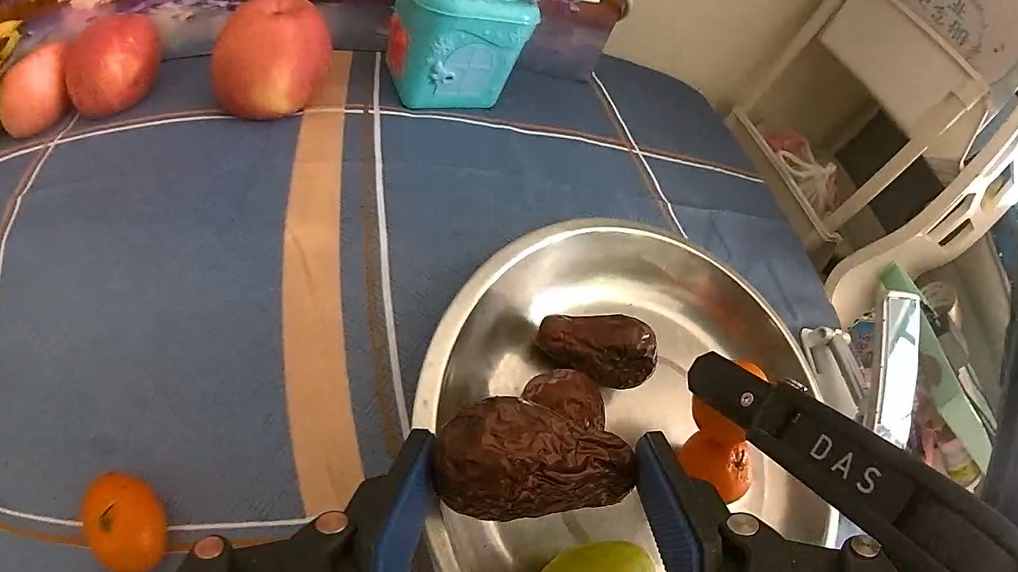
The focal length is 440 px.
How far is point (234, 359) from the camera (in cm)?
14.0
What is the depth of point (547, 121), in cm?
28.5
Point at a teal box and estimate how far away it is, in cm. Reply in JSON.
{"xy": [455, 48], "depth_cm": 21.2}
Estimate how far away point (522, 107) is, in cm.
28.3
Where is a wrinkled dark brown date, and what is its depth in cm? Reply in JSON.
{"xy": [507, 459], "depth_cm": 9.9}
